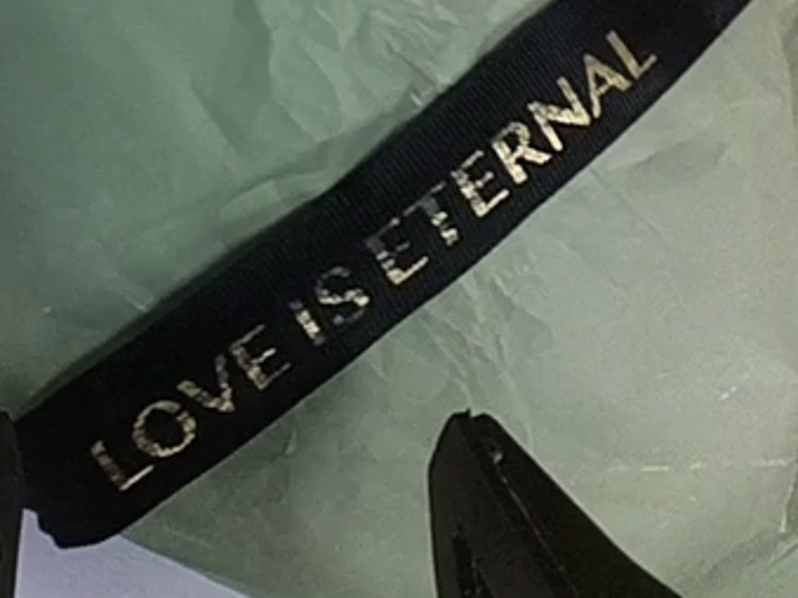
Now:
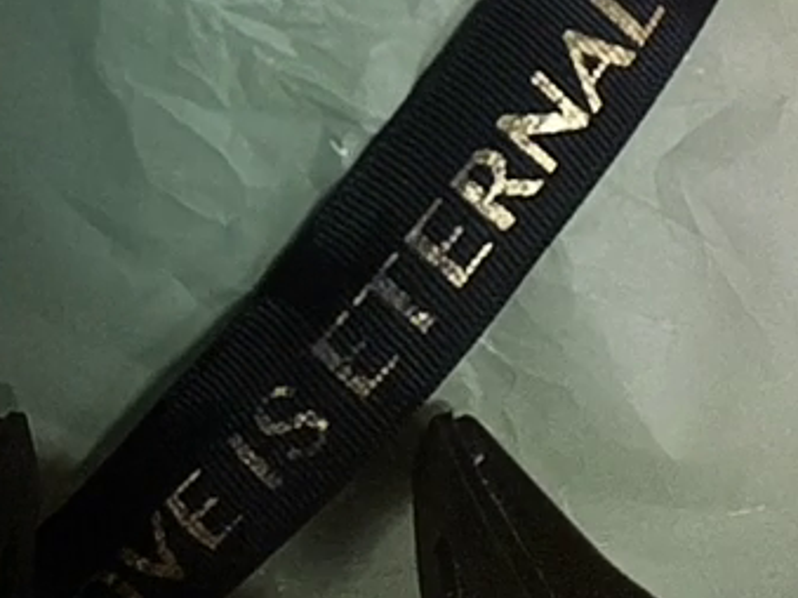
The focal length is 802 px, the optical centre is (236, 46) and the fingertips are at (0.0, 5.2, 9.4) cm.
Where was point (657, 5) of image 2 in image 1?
[652, 54]
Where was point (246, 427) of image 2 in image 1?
[306, 295]
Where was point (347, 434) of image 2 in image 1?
[378, 310]
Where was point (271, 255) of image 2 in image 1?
[348, 166]
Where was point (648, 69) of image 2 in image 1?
[637, 97]
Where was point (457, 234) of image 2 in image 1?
[487, 178]
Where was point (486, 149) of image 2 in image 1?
[518, 122]
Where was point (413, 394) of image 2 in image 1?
[430, 289]
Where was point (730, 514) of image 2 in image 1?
[644, 469]
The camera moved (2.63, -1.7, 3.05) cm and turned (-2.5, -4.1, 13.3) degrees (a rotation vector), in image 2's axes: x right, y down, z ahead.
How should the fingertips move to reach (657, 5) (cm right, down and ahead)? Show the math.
In image 1: (652, 54)
Lens distortion: too large to triangulate
Depth by eye ~ 9.2 cm
Right of the camera ~ 5.4 cm
Down from the camera ~ -0.5 cm
Offset = (right, down, depth) - fingertips = (5.4, -0.5, 9.2) - (0.0, 5.2, 9.4) = (5.4, -5.7, -0.2) cm
Is that point where the fingertips would close? no
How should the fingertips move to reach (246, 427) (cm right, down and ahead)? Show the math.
In image 1: (306, 295)
Lens distortion: too large to triangulate
Depth by eye ~ 8.7 cm
Right of the camera ~ 0.1 cm
Down from the camera ~ 4.5 cm
Offset = (right, down, depth) - fingertips = (0.1, 4.5, 8.7) - (0.0, 5.2, 9.4) = (0.1, -0.7, -0.7) cm
Is that point where the fingertips would close? yes
